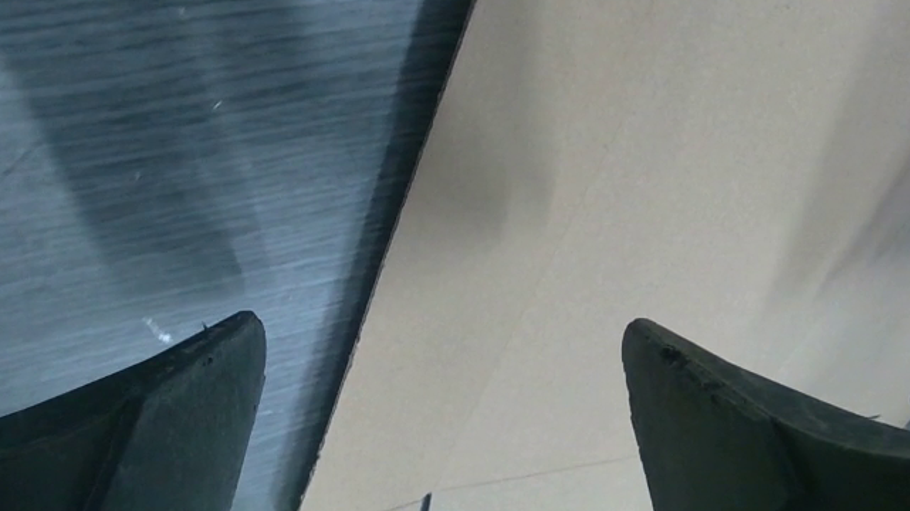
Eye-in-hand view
Am I, at my fingertips, closer than 10 in to the cardboard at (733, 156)?
yes

